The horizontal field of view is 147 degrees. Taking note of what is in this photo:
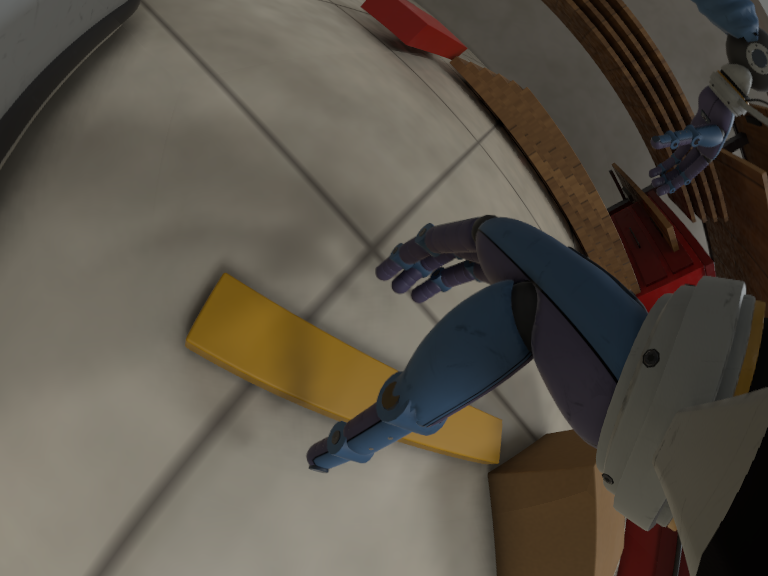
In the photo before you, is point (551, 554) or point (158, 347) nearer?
point (158, 347)

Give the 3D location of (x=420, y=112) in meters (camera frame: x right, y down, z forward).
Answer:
(0.073, -0.351, 0.527)

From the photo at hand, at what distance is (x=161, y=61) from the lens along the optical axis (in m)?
0.19

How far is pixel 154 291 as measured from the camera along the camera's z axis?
0.486 feet

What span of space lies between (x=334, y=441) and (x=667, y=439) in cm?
12.3

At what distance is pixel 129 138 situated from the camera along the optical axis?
15.7 centimetres

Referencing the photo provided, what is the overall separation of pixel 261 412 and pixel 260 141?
23.4cm

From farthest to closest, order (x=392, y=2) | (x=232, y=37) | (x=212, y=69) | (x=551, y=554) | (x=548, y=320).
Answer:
(x=392, y=2)
(x=232, y=37)
(x=212, y=69)
(x=551, y=554)
(x=548, y=320)

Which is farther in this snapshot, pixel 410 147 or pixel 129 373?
pixel 410 147

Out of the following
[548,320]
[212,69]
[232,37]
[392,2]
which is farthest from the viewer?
[392,2]

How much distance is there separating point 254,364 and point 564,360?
0.15 meters

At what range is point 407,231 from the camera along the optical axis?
33.3 centimetres

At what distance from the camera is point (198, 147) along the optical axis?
0.654 ft

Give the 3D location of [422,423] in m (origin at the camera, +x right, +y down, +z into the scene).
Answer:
(0.014, 0.048, 0.098)

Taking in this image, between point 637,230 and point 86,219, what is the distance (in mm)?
2017

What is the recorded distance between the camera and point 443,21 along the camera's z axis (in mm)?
2576

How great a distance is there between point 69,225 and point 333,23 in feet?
2.26

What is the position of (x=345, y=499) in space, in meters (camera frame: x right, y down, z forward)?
(-0.027, 0.148, 0.173)

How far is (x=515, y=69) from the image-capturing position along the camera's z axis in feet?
8.62

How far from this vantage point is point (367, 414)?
4.46 inches

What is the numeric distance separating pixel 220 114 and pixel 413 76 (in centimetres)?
59.1

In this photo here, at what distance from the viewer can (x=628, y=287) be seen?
3.385 feet

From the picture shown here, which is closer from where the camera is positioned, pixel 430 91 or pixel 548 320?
pixel 548 320
